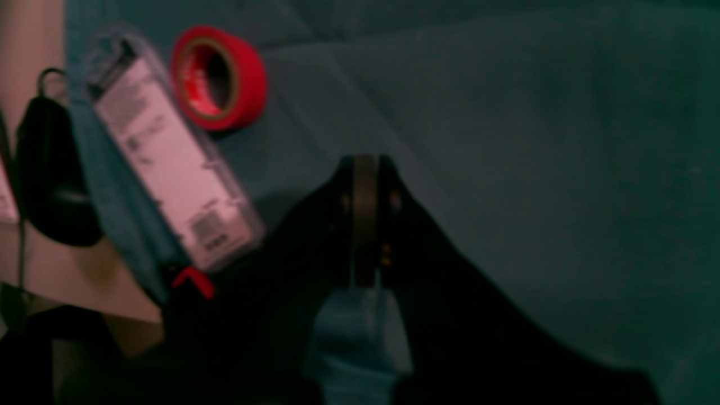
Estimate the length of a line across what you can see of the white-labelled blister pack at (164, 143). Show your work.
Actual size ~ 13.1 cm
Edge pixels: (108, 57), (238, 257)
Size in the image = sqrt((238 - 108)**2 + (257 - 57)**2) = 239 px
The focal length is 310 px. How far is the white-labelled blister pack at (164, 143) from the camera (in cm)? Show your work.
Distance from the camera = focal length * actual size / size in the image = 310 * 13.1 / 239 = 17.0 cm
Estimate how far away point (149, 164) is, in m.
0.170
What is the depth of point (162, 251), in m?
0.210
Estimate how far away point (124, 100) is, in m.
0.167
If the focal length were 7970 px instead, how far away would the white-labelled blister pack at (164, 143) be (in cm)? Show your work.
Distance from the camera = focal length * actual size / size in the image = 7970 * 13.1 / 239 = 436.8 cm
